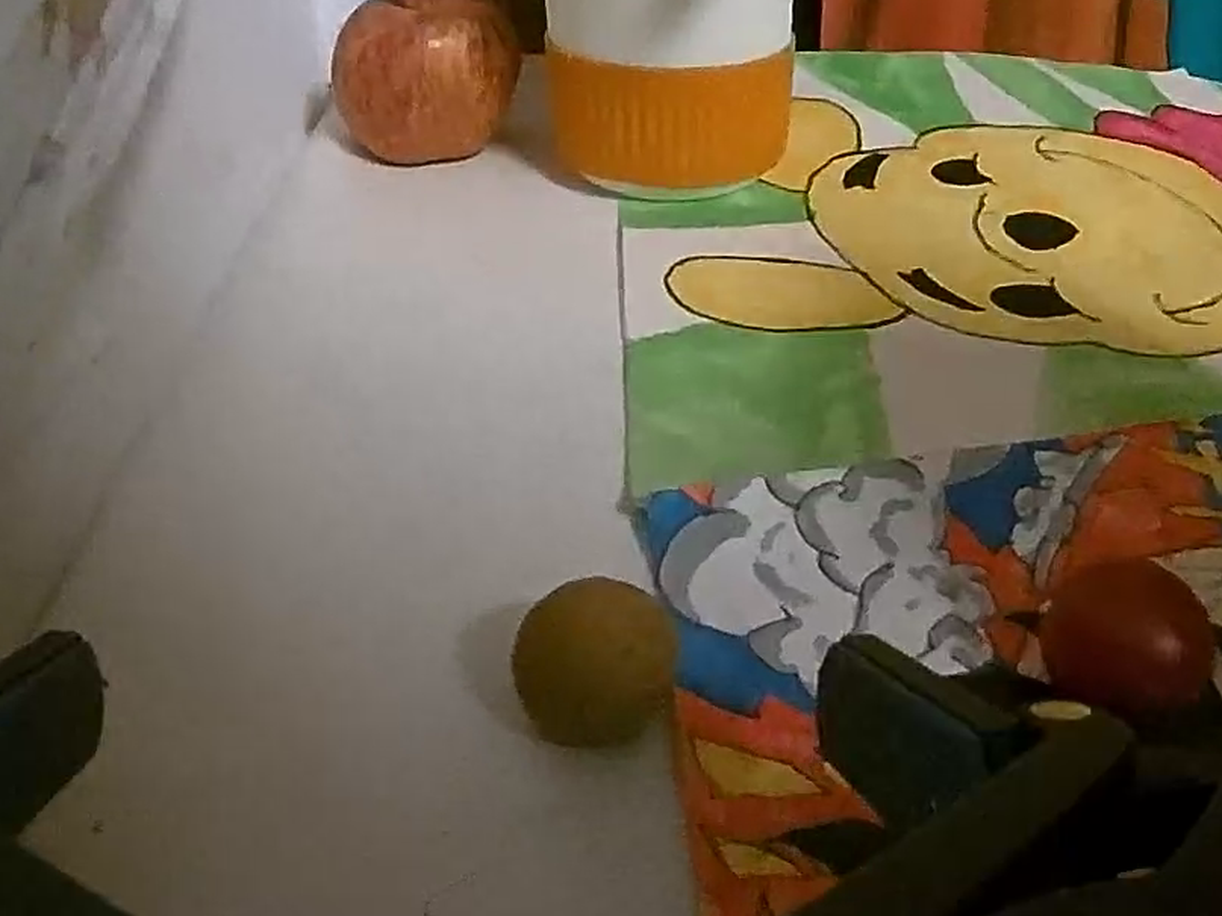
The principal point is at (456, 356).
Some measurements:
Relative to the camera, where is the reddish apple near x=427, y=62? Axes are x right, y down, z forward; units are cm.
(-0.9, -9.8, 34.9)

